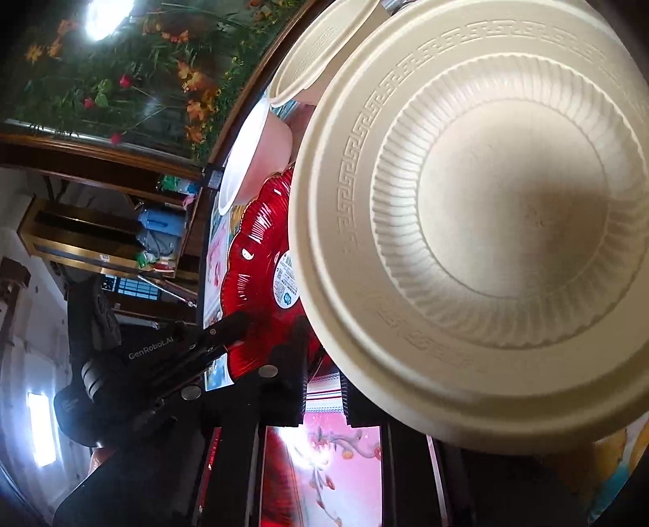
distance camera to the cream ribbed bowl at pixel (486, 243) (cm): 8
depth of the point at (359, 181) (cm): 10
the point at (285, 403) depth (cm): 7
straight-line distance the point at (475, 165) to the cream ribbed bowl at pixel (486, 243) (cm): 3
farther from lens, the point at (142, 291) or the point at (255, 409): point at (142, 291)
